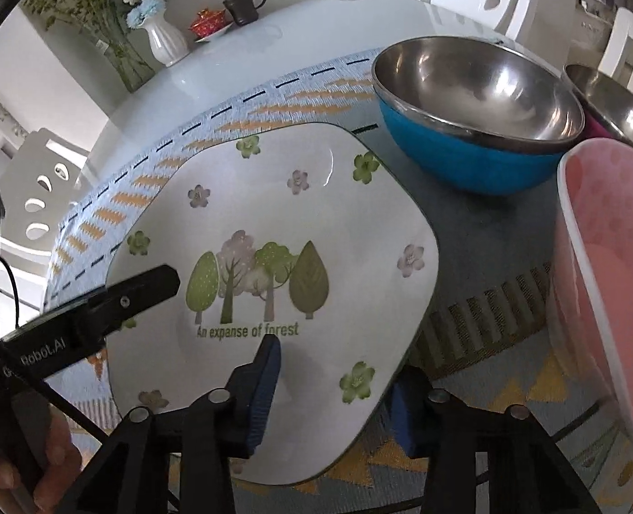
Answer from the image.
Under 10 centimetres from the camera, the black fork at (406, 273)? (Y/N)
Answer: no black fork visible
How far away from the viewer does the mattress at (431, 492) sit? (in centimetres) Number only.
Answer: not in view
Find a blue woven mat and give the pixel.
Answer: (110, 205)
